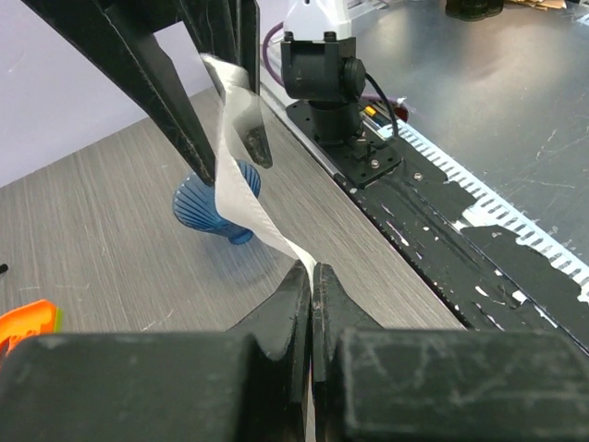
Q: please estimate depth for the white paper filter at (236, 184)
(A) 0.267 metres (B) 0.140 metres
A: (B) 0.140 metres
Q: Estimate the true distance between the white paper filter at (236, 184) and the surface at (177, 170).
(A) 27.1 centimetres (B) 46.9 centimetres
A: (B) 46.9 centimetres
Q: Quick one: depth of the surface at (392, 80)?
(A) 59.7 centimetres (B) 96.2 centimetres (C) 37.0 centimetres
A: (A) 59.7 centimetres
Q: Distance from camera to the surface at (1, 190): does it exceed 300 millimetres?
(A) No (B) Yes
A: (B) Yes
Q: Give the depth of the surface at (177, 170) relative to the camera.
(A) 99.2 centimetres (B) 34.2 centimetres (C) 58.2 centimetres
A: (C) 58.2 centimetres
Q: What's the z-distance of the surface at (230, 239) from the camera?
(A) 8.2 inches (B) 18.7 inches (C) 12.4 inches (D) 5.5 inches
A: (B) 18.7 inches
